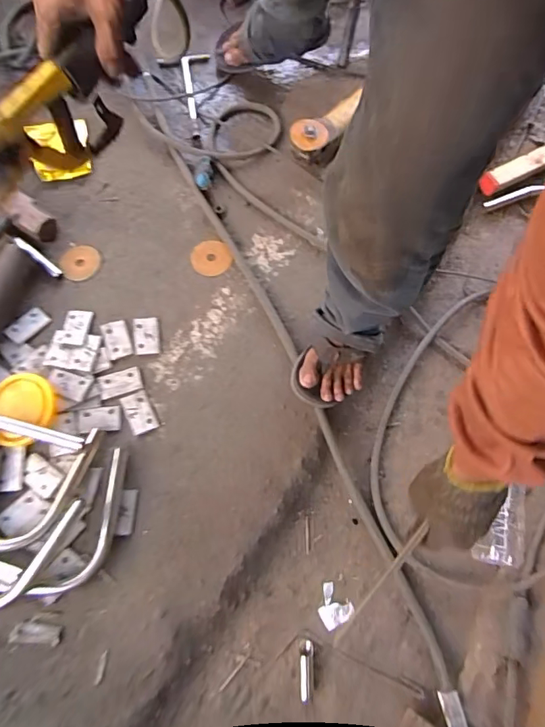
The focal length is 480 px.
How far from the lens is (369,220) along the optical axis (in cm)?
49.1

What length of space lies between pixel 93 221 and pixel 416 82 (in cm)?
71.5

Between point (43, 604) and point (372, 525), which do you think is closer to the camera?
point (43, 604)

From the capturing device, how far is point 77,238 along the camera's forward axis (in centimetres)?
91.8

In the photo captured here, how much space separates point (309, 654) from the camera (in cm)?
73.1

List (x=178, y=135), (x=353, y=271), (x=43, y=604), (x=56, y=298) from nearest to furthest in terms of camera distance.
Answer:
(x=353, y=271)
(x=43, y=604)
(x=56, y=298)
(x=178, y=135)

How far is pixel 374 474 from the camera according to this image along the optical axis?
827mm

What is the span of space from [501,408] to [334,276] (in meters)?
0.39

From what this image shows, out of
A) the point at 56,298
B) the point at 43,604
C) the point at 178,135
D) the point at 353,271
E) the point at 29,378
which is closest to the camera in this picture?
the point at 353,271

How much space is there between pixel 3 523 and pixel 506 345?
72.7cm

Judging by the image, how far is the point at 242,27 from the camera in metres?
1.01

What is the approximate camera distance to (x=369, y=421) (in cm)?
85.9

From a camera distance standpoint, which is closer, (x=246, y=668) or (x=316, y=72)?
(x=246, y=668)

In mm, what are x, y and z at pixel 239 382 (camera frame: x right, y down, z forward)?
(-57, 32, 832)

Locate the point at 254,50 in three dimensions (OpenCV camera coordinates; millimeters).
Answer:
(-37, -644, 994)

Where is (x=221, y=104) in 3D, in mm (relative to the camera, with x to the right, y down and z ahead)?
(-109, -555, 1037)

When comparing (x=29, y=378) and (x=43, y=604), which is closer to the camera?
(x=43, y=604)

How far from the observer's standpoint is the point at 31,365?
823mm

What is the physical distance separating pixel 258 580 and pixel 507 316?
616 millimetres

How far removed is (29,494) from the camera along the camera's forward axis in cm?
73.5

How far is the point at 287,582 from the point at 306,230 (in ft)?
2.06

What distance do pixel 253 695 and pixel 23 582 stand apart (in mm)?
370

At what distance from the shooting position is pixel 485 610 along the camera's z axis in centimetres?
75.6
